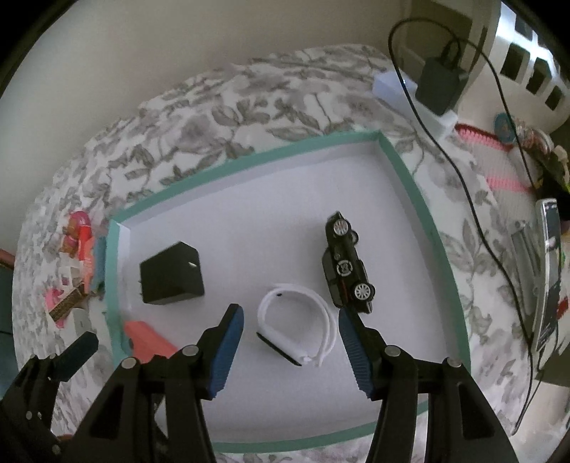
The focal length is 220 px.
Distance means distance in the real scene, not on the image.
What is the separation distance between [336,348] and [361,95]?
291 mm

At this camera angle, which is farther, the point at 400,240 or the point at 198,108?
the point at 198,108

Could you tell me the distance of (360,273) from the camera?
134 millimetres

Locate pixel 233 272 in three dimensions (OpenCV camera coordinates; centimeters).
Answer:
(-4.6, 1.8, 17.6)

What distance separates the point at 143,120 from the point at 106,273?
0.288 m

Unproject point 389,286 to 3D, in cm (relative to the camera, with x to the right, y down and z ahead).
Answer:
(7.9, 2.8, 15.7)

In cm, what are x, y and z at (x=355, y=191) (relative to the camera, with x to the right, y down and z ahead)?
(5.8, -5.2, 18.2)

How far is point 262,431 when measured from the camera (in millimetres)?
136

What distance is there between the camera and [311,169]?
19.4cm

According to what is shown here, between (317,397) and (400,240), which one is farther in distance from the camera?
(400,240)

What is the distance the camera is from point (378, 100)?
0.715 ft

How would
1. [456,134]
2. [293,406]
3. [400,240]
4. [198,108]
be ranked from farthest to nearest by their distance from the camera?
[198,108], [456,134], [400,240], [293,406]

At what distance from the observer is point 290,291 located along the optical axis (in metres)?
0.154

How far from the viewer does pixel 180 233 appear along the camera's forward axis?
0.193 meters

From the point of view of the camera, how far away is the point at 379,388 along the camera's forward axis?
6.0 centimetres

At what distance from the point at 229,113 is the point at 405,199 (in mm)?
227

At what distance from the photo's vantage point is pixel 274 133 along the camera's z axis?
217 millimetres

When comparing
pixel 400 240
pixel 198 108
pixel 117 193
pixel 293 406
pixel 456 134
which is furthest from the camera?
pixel 198 108

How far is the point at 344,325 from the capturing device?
0.106 m

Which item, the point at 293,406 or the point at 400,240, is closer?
the point at 293,406

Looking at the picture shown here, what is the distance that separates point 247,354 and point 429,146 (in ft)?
0.921

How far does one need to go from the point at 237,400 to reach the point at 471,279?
0.763ft

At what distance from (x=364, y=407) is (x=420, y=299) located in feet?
0.321
